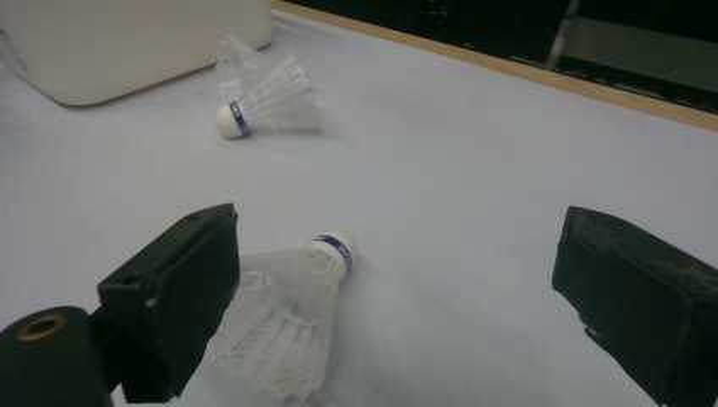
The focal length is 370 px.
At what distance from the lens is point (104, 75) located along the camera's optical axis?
1.022 ft

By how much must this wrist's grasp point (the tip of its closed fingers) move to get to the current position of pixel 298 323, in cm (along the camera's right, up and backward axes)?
(-3.5, -4.7, -5.2)

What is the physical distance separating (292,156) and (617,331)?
24.6 centimetres

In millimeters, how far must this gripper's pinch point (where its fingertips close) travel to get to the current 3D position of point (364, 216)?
130

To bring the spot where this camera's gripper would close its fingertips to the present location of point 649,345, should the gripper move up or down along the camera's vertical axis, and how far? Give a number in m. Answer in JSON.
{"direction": "down", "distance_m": 0.019}

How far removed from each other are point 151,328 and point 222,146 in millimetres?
252

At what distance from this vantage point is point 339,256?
18.2 cm

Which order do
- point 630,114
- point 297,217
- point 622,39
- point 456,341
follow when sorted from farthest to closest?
point 622,39, point 630,114, point 297,217, point 456,341

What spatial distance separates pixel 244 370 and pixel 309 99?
0.624 feet

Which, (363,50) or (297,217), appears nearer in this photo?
(297,217)

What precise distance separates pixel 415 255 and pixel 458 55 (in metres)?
0.383

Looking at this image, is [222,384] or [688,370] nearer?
[688,370]

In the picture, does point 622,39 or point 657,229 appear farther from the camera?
point 622,39

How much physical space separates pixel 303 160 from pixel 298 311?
5.68 inches

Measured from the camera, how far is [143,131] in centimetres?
30.2

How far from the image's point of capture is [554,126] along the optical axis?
0.333 metres

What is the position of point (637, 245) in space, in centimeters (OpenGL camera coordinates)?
(5.3, -0.8, -7.0)

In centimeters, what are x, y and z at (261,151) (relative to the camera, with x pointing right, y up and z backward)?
(-7.6, 4.0, -29.0)

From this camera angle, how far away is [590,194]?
10.48 inches

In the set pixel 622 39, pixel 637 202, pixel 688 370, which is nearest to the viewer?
pixel 688 370

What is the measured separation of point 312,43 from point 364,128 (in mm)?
208

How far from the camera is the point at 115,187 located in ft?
0.822

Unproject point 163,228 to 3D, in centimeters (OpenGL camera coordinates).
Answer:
(-12.0, -1.6, -22.5)

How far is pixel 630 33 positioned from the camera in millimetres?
1420

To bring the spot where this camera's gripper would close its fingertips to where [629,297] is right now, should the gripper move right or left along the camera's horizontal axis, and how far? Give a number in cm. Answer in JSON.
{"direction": "right", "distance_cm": 4.2}

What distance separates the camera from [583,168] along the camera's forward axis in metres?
0.288

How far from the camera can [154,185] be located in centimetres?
25.4
